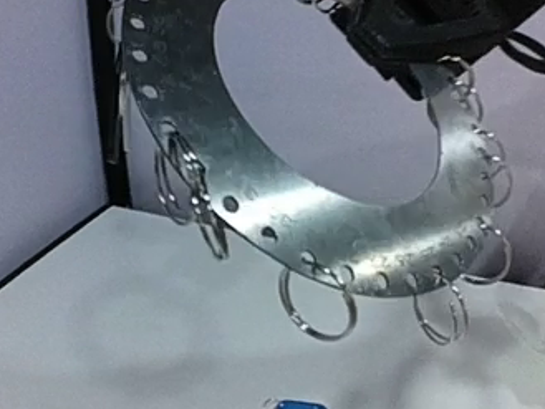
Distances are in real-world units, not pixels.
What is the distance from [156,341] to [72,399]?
123mm

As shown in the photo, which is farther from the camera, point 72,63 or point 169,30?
point 72,63

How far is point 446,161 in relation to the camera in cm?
18.7

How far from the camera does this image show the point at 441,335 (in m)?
0.614

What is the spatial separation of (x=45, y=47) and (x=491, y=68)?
602 mm

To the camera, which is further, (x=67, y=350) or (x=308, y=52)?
(x=308, y=52)

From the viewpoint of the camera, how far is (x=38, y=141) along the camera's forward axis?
77.1 cm

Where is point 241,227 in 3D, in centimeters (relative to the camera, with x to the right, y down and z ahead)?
(-0.7, 0.5, 12.7)

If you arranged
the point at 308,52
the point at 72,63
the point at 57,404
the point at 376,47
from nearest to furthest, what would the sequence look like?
the point at 376,47 → the point at 57,404 → the point at 308,52 → the point at 72,63

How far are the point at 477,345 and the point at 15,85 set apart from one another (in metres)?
0.668

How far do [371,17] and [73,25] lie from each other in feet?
2.340

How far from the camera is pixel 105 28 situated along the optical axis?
820 mm

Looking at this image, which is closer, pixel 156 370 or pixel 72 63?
pixel 156 370

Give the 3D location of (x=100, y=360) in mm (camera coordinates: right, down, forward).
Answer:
(-188, 169, 586)

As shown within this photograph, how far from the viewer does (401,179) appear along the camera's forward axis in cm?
76.5

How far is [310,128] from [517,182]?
293 millimetres

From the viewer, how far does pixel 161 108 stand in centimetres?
13.1

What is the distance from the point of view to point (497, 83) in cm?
66.5

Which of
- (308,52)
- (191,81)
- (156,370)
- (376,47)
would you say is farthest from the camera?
(308,52)

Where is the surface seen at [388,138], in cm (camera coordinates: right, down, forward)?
(15.5, -8.8, 74.8)

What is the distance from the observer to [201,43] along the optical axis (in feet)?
0.478

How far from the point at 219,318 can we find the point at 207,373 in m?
0.093

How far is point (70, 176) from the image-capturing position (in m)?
0.853
